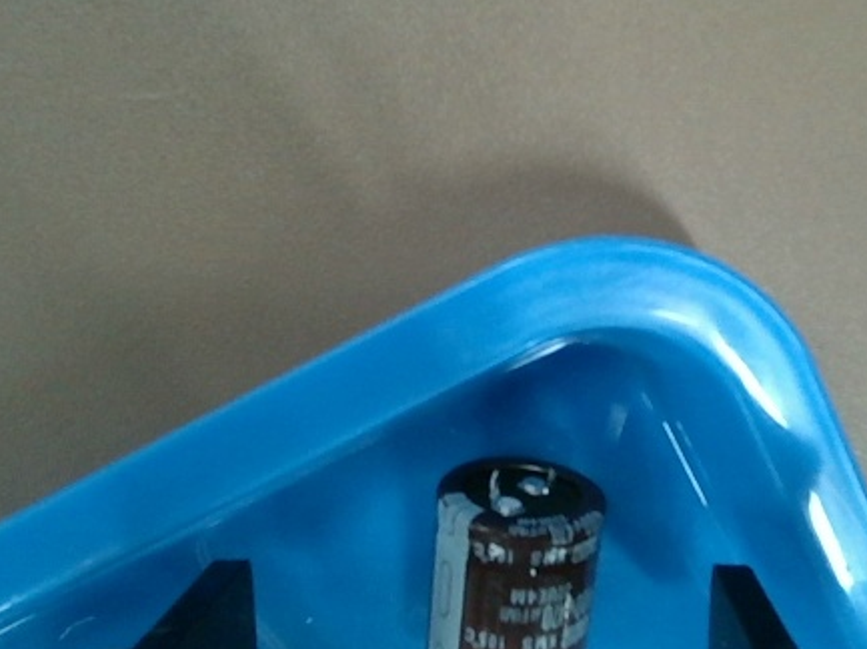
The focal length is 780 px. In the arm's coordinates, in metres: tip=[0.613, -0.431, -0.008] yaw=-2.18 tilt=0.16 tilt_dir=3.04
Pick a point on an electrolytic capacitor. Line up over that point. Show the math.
Electrolytic capacitor: pixel (519, 607)
Going straight down, the gripper lands at: (482, 606)
Error right in the image ≈ 0.007 m
Error up in the image ≈ 0.022 m
Image right, in the arm's axes = (cos(yaw), sin(yaw)) = (cos(-2.18), sin(-2.18)) = (-0.572, -0.820)
Image up, in the arm's axes = (-sin(yaw), cos(yaw)) = (0.820, -0.572)
Move = error right * image right + error up * image up = 0.007 * (-0.572, -0.820) + 0.022 * (0.820, -0.572) = (0.014, -0.018) m
New position = tip + move = (0.613, -0.431) + (0.014, -0.018) = (0.627, -0.449) m
Length of the move = sqrt(0.014^2 + (-0.018)^2) = 0.023 m
Lined up before moving (within 0.02 m)? 0.023 >= 0.02, so no
